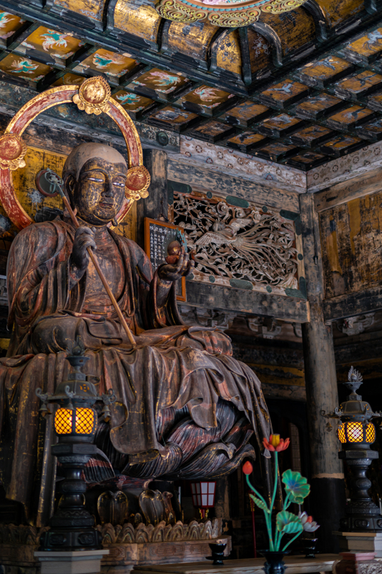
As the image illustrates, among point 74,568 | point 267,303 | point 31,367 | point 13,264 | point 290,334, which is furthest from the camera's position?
point 290,334

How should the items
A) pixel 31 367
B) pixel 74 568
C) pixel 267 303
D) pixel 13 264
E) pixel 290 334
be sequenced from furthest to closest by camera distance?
pixel 290 334 > pixel 267 303 > pixel 13 264 > pixel 31 367 > pixel 74 568

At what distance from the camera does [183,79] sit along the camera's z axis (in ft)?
19.2

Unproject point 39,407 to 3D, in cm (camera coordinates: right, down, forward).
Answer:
(-89, 71, 414)

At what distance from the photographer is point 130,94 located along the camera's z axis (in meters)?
6.08

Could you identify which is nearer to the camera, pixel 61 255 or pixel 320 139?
pixel 61 255

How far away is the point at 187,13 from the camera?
503 centimetres

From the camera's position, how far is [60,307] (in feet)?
16.2

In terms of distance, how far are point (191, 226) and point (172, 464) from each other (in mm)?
2713

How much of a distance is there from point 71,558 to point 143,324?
2.45 metres

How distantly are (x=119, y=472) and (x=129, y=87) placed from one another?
3279 mm

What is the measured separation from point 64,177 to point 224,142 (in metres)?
2.03

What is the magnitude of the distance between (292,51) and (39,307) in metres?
2.82

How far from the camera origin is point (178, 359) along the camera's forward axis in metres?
4.44

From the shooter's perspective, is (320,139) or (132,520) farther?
(320,139)

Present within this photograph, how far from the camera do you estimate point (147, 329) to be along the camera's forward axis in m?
5.26

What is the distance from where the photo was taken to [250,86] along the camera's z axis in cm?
590

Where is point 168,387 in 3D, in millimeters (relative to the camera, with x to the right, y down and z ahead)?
(-139, 617, 4327)

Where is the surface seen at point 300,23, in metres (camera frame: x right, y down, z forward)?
(0.86, -2.06, 5.43)

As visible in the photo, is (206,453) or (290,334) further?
(290,334)

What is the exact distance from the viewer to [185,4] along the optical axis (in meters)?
4.90

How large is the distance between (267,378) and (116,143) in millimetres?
4480

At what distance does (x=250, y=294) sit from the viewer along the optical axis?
6.70m
